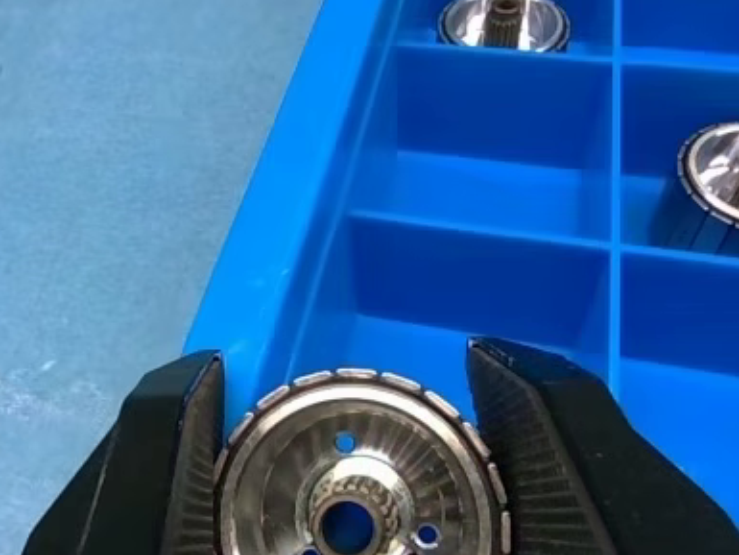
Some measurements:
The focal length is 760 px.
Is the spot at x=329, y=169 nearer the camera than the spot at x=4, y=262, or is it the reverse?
The spot at x=329, y=169
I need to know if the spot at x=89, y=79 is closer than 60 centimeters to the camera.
Yep
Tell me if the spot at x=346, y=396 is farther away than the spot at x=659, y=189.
Nope
